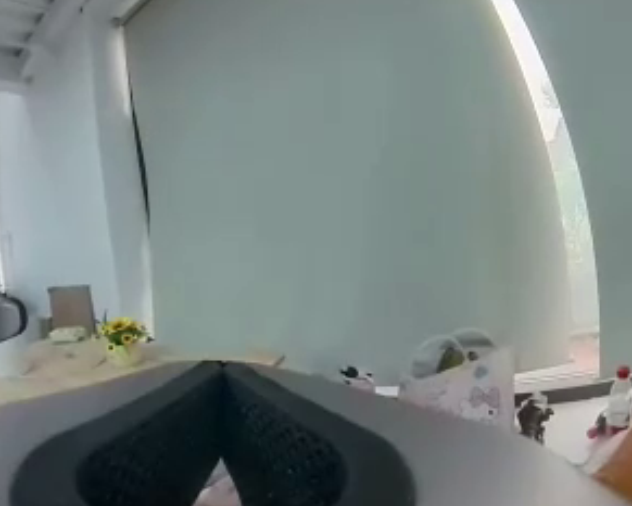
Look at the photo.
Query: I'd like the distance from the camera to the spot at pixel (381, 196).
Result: Depth: 1.072 m.
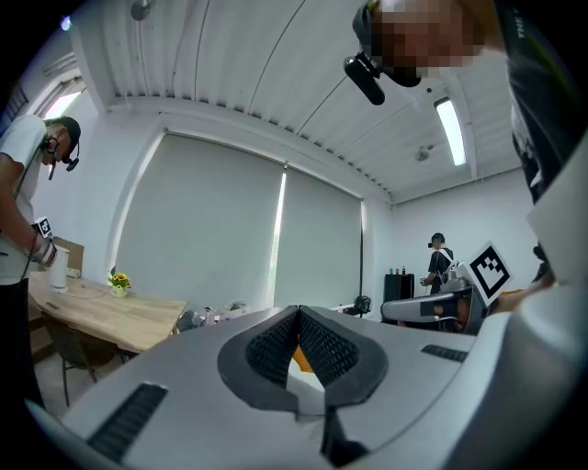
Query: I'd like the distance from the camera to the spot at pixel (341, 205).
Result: Depth: 2.320 m.
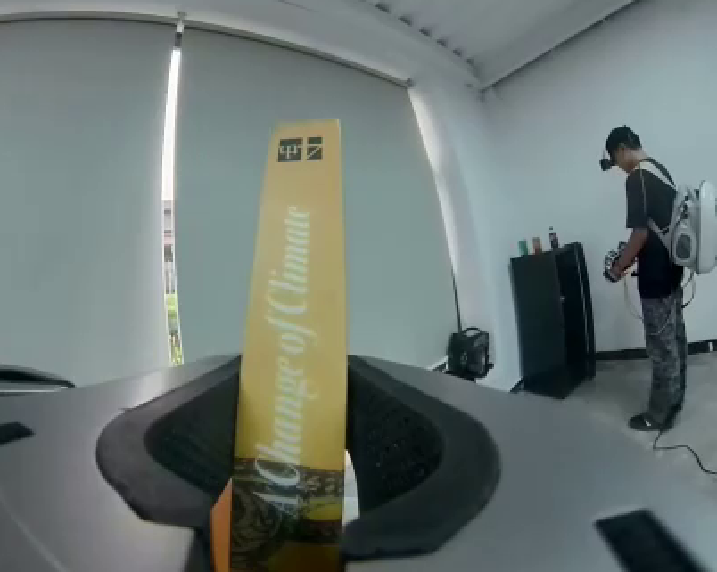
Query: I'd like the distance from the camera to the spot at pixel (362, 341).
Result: Depth: 1.376 m.
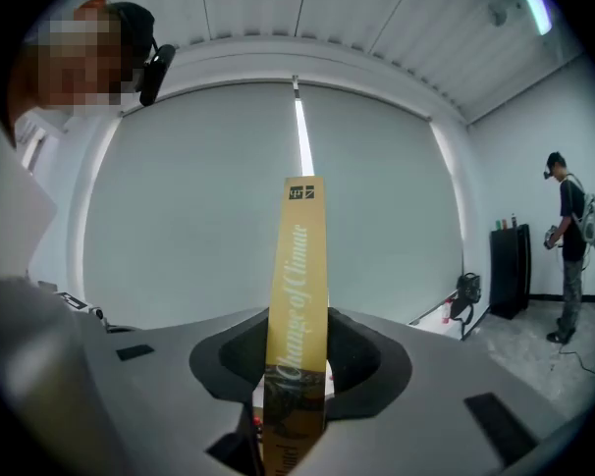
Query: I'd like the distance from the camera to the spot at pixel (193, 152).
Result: Depth: 0.776 m.
